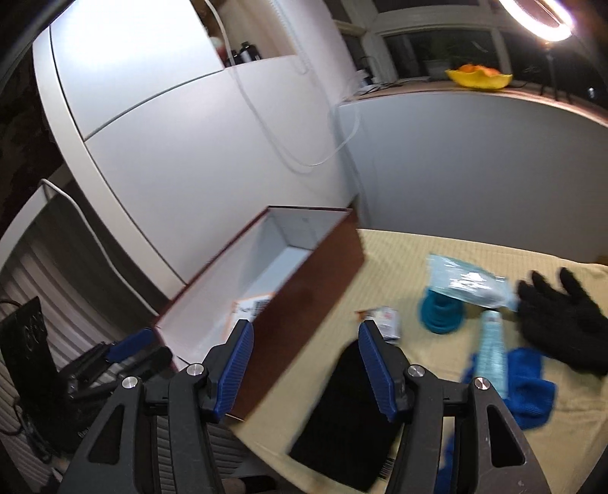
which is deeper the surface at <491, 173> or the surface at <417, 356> the surface at <491, 173>
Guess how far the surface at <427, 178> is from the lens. approx. 60 centimeters
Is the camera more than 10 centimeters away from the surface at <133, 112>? yes
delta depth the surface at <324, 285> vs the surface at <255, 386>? approx. 5 centimeters
